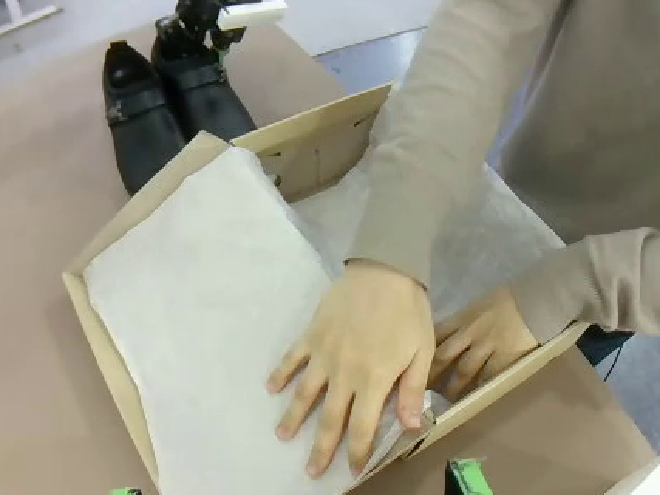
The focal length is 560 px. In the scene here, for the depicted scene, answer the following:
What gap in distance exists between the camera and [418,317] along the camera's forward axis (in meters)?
0.391

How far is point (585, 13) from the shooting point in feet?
1.544

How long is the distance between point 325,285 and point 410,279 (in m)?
0.083

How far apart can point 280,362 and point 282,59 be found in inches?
21.58

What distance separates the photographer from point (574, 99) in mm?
544

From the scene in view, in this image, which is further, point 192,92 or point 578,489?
point 192,92

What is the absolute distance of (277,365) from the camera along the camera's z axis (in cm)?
44.3

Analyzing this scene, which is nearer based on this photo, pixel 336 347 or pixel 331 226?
pixel 336 347

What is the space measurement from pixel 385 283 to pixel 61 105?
605 mm

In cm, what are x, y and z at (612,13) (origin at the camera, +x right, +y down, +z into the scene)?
(26.2, -22.2, 44.5)

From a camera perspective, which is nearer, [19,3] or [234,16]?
[234,16]

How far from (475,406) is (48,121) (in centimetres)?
67.5

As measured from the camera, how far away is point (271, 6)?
1.883 ft

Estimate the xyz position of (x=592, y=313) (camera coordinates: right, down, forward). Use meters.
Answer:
(0.222, 0.051, 0.434)

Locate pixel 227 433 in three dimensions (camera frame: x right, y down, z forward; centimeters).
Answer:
(-8.4, 15.3, 43.9)

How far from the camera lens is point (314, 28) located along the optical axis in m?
2.556

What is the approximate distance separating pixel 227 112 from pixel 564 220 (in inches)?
16.96

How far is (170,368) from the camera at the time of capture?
1.611ft

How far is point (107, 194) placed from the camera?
0.652 metres

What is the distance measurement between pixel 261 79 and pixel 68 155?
294 mm

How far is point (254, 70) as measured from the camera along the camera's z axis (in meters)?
0.802

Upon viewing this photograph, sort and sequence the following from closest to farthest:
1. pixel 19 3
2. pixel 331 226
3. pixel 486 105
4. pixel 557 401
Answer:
1. pixel 486 105
2. pixel 557 401
3. pixel 331 226
4. pixel 19 3

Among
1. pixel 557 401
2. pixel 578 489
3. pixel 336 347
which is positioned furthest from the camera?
pixel 557 401
